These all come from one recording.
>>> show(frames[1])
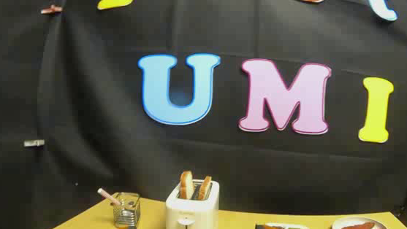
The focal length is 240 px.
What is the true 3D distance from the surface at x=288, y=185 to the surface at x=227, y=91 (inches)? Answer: In the real scene, the surface at x=288, y=185 and the surface at x=227, y=91 are separated by 18.6 inches, point to point.
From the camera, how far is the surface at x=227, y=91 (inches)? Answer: The distance from the camera to the surface at x=227, y=91 is 34.6 inches.
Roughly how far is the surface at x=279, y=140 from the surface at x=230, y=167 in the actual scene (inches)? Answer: Going straight from the surface at x=279, y=140 to the surface at x=230, y=167 covers 8.5 inches.
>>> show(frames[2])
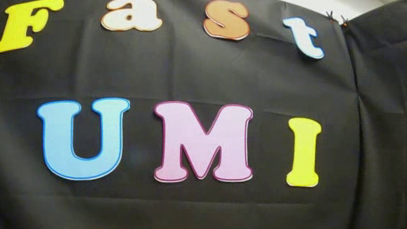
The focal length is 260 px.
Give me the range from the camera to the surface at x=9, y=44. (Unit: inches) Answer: The surface at x=9, y=44 is at a depth of 32.4 inches.
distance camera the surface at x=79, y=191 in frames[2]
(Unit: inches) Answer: The camera is separated from the surface at x=79, y=191 in frames[2] by 28.4 inches.
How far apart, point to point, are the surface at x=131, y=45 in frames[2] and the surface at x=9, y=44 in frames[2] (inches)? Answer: The distance from the surface at x=131, y=45 in frames[2] to the surface at x=9, y=44 in frames[2] is 20.1 inches.
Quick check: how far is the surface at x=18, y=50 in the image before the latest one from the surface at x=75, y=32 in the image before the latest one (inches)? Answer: A string stretched from the surface at x=18, y=50 in the image before the latest one to the surface at x=75, y=32 in the image before the latest one would measure 11.2 inches.
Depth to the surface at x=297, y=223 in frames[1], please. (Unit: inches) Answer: The surface at x=297, y=223 in frames[1] is at a depth of 26.6 inches.
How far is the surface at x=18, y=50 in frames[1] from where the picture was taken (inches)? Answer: The picture puts the surface at x=18, y=50 in frames[1] at a depth of 30.8 inches.
